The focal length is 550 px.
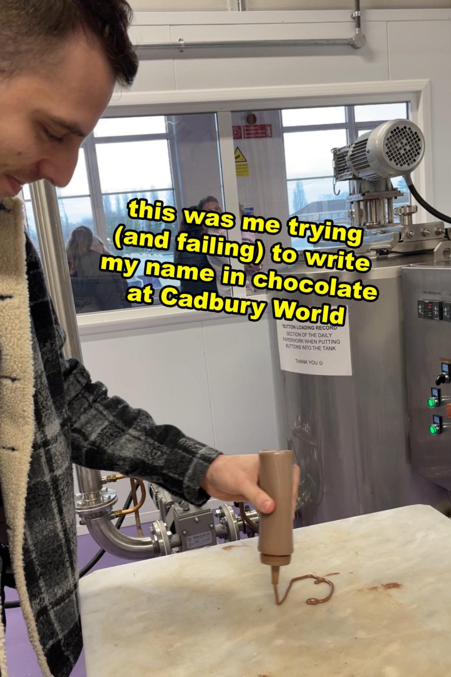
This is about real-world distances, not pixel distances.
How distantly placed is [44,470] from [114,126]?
2231 millimetres

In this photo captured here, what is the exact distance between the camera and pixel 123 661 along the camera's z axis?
2.51 ft

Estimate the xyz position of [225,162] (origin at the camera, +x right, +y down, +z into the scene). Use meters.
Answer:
(0.00, -0.88, 2.74)

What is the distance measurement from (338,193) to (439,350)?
4.64 ft

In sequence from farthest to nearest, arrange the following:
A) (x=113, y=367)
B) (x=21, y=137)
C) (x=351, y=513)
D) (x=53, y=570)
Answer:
(x=113, y=367), (x=351, y=513), (x=53, y=570), (x=21, y=137)

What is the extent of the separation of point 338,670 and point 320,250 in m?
1.31

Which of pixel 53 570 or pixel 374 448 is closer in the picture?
pixel 53 570

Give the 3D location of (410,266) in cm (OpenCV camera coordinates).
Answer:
(54, -21, 160)

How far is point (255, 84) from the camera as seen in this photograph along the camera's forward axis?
104 inches

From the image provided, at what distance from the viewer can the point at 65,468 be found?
774mm

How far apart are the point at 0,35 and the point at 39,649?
0.73 metres

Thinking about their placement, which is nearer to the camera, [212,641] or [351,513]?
[212,641]

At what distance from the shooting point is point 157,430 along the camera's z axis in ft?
2.88

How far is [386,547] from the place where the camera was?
99 centimetres

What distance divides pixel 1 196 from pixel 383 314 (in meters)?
1.22

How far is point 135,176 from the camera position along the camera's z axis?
2680mm

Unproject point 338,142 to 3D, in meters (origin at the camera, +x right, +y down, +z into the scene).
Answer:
(0.60, -1.05, 2.93)

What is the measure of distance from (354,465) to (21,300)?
1291mm

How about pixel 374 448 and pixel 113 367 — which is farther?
pixel 113 367

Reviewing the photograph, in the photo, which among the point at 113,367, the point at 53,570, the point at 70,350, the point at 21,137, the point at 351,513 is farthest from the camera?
the point at 113,367

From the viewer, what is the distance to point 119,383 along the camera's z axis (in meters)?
2.66

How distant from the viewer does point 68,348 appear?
1482mm

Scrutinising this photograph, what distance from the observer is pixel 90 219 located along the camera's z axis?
2.67m
